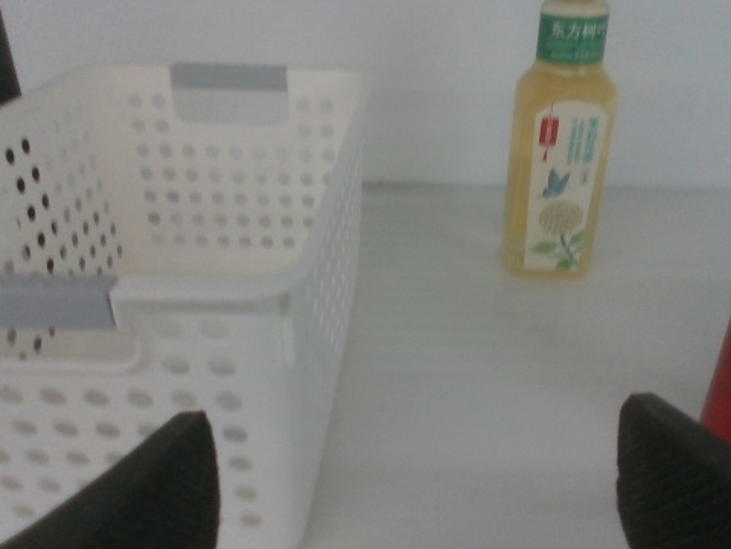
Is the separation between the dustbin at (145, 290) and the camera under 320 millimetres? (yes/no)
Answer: Yes.
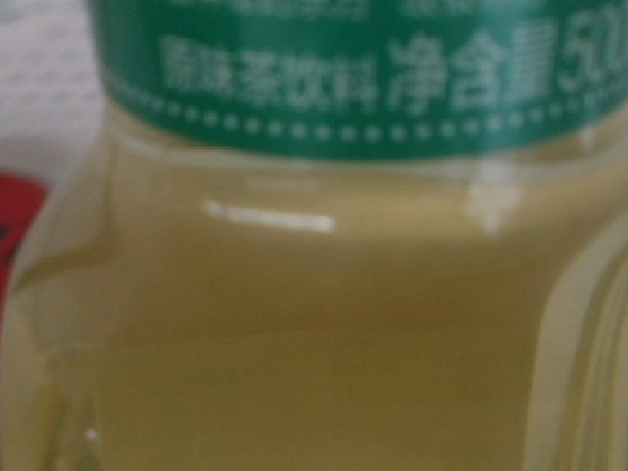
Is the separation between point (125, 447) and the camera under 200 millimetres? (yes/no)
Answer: Yes.
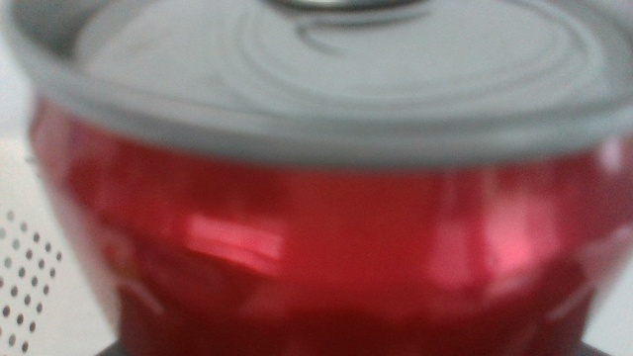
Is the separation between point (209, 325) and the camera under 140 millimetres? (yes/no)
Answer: Yes.
